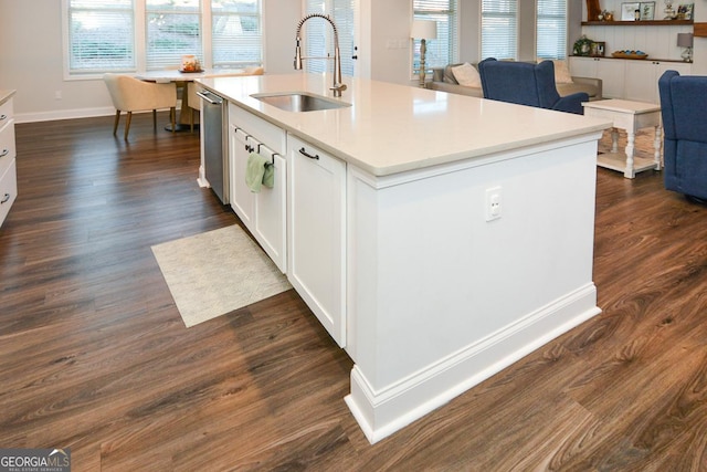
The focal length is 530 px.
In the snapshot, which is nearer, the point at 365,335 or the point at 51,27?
the point at 365,335

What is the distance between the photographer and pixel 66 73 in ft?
25.4

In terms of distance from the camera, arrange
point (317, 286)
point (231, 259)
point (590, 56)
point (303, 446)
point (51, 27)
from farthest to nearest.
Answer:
point (590, 56)
point (51, 27)
point (231, 259)
point (317, 286)
point (303, 446)

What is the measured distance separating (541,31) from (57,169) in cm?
802

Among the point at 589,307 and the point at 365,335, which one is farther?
the point at 589,307

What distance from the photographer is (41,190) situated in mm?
4293

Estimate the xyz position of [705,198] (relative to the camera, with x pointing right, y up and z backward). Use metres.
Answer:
(2.52, 0.27, -3.79)

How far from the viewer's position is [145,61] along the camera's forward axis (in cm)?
812

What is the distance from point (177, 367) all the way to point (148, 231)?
1643 millimetres

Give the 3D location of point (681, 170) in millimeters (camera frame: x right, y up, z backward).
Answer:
(2410, 479, -3889)

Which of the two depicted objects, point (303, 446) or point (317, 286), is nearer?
point (303, 446)

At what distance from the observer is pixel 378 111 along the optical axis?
242cm

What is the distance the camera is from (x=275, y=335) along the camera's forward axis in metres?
2.26

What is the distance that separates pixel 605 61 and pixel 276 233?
861 centimetres

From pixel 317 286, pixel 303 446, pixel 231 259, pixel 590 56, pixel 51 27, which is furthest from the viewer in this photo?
pixel 590 56

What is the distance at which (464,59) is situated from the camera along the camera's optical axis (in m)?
8.55

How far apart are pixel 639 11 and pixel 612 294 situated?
8.01 metres

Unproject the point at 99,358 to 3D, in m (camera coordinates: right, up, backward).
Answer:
(-1.00, -0.48, -2.08)

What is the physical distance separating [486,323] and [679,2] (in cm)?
865

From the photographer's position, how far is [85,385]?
75.5 inches

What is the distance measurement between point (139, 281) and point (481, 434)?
6.22 ft

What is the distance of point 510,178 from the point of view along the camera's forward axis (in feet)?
6.13

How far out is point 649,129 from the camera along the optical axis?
6.47m
